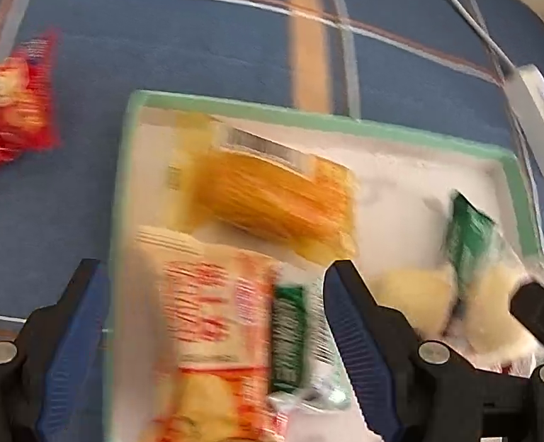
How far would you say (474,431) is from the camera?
0.064m

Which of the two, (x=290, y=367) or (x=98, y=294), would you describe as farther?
(x=290, y=367)

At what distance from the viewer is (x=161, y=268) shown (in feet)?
0.571

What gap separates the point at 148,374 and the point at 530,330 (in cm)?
17.4

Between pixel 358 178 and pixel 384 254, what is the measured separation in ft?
0.168

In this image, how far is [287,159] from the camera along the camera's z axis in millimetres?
205

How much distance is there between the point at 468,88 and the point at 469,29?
0.297 feet

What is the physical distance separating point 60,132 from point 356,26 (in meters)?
0.236

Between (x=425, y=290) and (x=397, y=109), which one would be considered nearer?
(x=425, y=290)

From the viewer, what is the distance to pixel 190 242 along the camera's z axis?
0.615 feet

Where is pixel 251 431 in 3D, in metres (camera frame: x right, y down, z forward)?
(-0.006, 0.090, 0.170)

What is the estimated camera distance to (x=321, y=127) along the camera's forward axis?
0.254 m

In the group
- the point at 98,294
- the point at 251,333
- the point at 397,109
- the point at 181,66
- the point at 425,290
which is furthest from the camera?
the point at 397,109

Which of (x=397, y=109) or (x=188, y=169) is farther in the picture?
(x=397, y=109)

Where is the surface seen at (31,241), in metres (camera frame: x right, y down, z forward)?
(-0.119, 0.014, 0.195)

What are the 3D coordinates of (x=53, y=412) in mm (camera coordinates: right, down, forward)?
(-39, 38, 69)

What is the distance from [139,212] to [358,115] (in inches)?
6.54

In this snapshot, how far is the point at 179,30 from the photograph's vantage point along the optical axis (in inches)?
10.14

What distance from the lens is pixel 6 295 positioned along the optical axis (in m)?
0.183

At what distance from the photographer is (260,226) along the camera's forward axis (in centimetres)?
21.0

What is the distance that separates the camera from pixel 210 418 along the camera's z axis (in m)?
0.161

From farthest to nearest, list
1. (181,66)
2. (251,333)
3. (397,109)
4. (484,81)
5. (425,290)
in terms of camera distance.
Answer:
(484,81)
(397,109)
(181,66)
(425,290)
(251,333)
